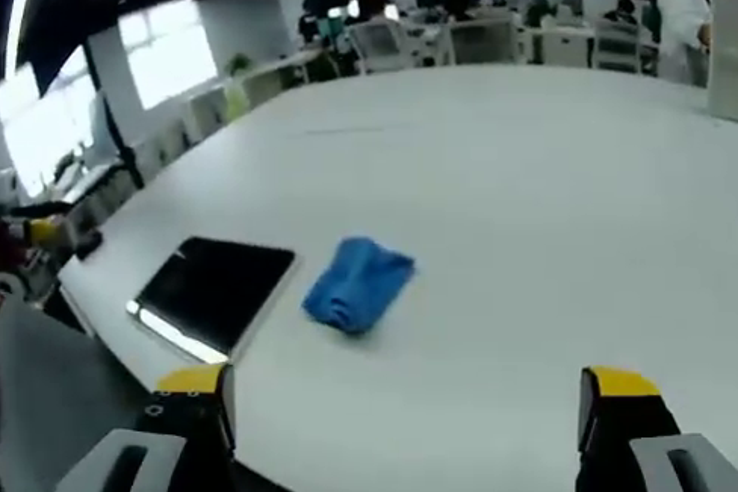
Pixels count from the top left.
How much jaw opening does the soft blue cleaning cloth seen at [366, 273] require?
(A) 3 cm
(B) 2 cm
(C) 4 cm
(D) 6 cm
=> (D) 6 cm
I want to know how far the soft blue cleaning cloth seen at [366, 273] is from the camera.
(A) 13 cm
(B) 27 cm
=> (B) 27 cm
